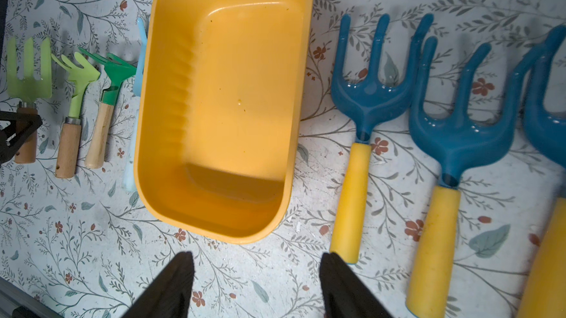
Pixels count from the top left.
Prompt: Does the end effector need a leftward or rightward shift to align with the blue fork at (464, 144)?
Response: Right, as far as I can tell.

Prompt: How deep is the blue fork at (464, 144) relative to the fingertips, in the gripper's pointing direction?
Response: The blue fork at (464, 144) is 3.9 in ahead.

